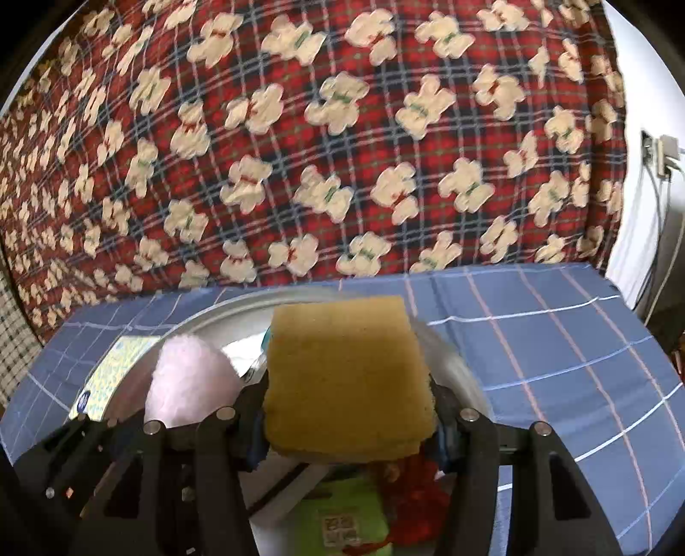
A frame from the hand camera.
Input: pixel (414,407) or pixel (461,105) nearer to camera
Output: Pixel (414,407) is in front.
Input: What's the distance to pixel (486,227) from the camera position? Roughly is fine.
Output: Roughly 13 in.
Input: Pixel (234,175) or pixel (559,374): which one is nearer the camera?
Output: Pixel (559,374) sits closer.
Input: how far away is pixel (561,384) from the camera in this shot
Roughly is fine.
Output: Looks like 7 in.
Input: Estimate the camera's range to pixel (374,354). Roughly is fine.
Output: Roughly 4 in.
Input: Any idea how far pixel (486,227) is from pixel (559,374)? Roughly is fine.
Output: ~9 in
